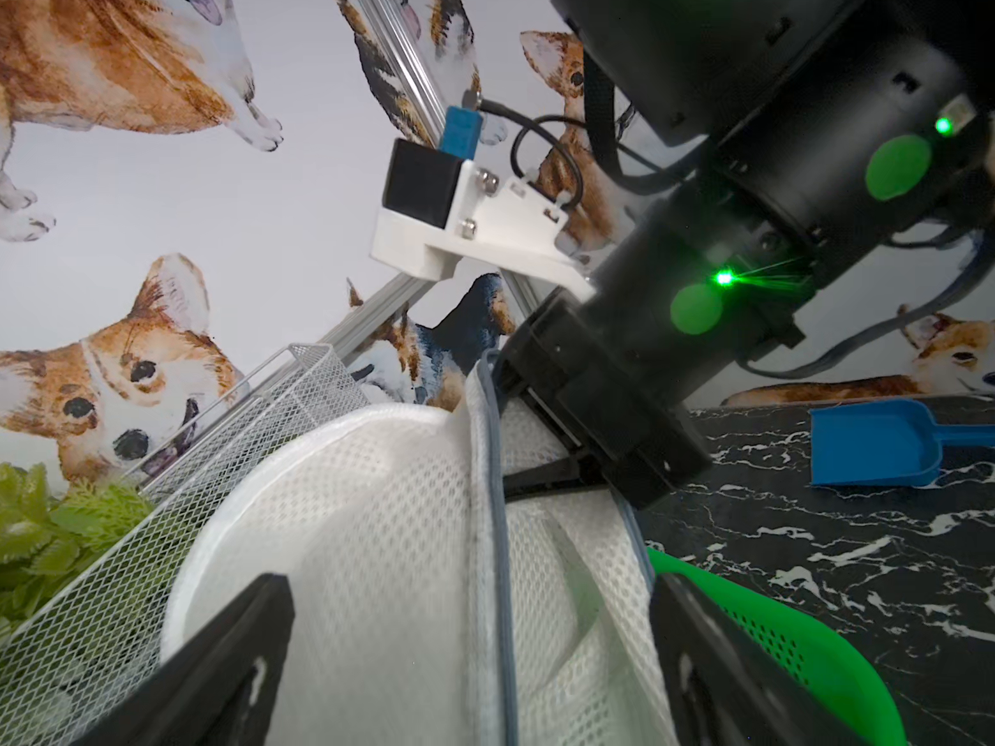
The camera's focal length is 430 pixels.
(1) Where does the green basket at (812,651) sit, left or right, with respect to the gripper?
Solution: right
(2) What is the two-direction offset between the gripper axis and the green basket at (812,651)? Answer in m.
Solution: 0.264m right and 0.255m down
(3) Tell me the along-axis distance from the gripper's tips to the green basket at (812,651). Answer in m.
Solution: 0.136m
